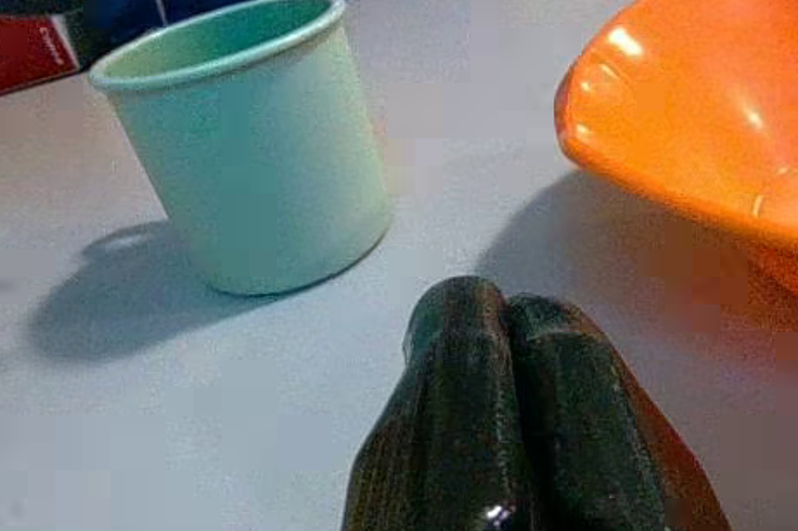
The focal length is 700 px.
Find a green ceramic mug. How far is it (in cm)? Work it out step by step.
Location: (241, 108)
Edges: (152, 181), (367, 114)
Span in the image = √((367 − 152)² + (181 − 114)²) = 225 px
Actual span ≈ 7.1 cm
Distance = focal length × actual span ÷ span in the image = 700 × 7.1 ÷ 225 = 22.1 cm
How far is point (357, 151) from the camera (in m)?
0.230
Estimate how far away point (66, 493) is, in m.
0.177
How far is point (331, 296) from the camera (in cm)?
22.6
